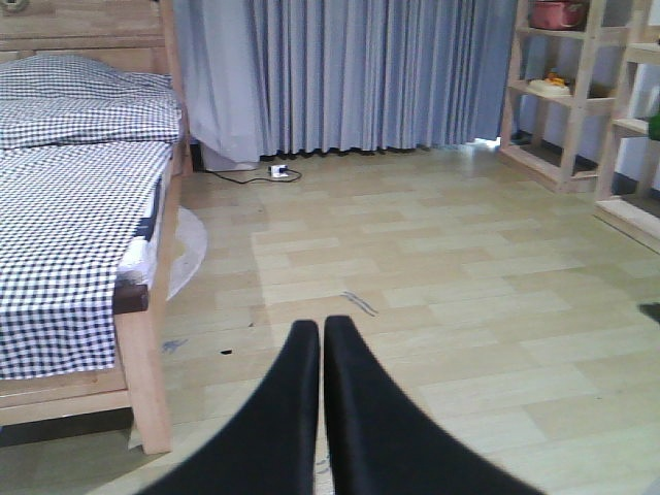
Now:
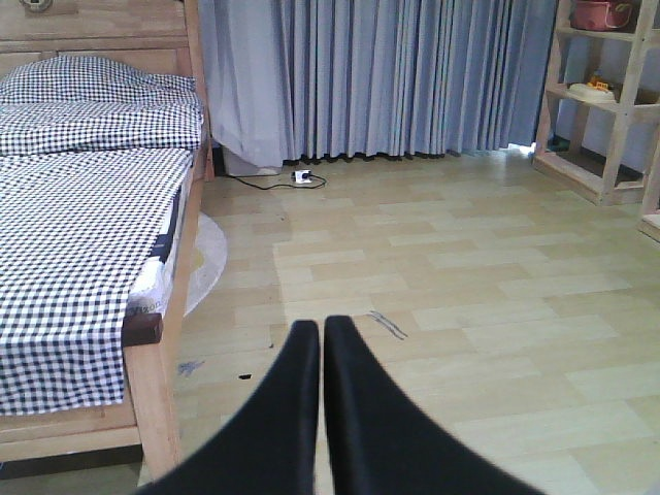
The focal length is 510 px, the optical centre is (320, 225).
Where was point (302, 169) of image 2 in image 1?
[278, 164]
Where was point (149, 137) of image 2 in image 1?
[128, 131]
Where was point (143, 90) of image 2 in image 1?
[121, 87]
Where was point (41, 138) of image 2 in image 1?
[24, 133]
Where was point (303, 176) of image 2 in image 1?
[279, 171]
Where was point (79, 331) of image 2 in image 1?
[73, 300]
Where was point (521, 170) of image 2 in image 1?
[487, 163]
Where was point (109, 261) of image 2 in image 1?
[97, 240]
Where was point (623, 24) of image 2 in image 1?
[576, 23]
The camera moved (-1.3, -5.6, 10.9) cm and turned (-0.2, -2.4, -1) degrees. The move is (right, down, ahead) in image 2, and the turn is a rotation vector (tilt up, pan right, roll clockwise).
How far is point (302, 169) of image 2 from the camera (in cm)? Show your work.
Match in image 1: (278, 164)
Lens distortion: small
Corrected for the turn = (278, 164) rotated by (0.2, 2.4, 1) degrees = (301, 162)
Parallax in y = 162 − 169 = -7 px, too small to triangulate
Estimated depth ≈ 291.0 cm
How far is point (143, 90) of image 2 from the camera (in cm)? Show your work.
Match in image 1: (121, 87)
Lens distortion: small
Corrected for the turn = (121, 87) rotated by (0.2, 2.4, 1) degrees = (147, 84)
Parallax in y = 84 − 90 = -6 px, too small to triangulate
Estimated depth ≈ 254.5 cm
